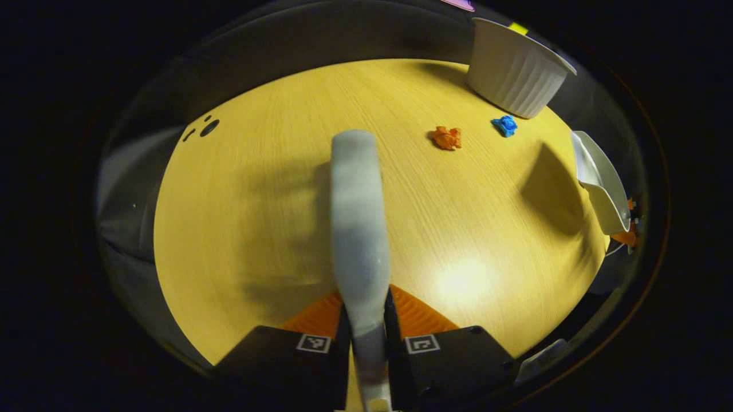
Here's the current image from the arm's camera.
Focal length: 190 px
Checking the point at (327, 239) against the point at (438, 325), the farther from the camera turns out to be the point at (327, 239).
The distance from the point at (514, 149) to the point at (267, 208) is 349 mm.
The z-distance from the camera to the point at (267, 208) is 175 mm.
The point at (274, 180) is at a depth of 187 mm.
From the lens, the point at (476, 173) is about 182 mm away.
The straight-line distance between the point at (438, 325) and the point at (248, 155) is 285 mm.
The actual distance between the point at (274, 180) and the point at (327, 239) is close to 100 mm.
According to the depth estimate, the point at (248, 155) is 203 mm from the camera.
